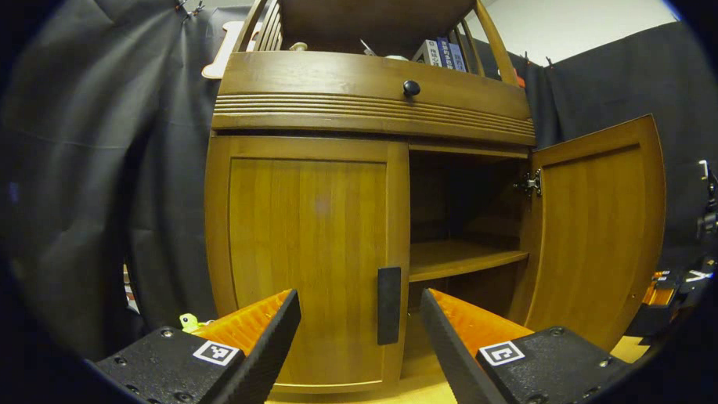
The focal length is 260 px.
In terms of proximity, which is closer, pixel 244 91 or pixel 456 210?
pixel 244 91

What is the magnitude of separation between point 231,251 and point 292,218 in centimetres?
9.2

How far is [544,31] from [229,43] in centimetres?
168.2

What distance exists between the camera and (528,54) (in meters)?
0.937

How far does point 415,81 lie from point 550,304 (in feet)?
1.691

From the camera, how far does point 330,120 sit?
29.9cm

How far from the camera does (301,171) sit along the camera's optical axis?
29.5cm

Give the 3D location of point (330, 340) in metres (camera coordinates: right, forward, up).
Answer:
(-0.039, 0.299, -0.222)

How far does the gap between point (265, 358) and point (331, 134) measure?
0.284 metres

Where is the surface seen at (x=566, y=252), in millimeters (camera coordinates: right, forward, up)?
(357, 316, -111)

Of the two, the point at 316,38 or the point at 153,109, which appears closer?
the point at 153,109

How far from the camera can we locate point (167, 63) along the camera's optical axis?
20.52 inches

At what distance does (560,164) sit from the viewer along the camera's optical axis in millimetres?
326

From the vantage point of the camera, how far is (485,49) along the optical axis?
807mm

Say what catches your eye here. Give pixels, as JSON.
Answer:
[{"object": "top shelf", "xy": [402, 54]}]

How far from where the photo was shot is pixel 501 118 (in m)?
0.357

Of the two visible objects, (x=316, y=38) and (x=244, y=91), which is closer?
(x=244, y=91)

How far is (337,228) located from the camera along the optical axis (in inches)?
11.93
